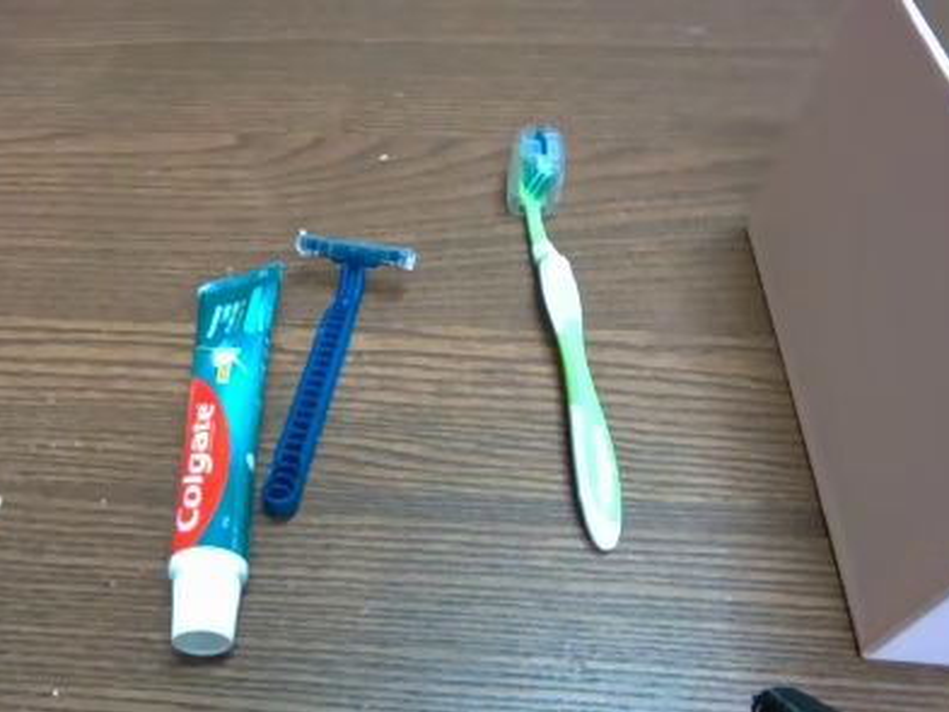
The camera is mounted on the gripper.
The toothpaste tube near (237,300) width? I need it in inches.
0.8 in
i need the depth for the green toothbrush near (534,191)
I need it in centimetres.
31.0 cm
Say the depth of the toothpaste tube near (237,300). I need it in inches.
10.6 in
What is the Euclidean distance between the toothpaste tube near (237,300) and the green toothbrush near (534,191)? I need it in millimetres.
128 mm
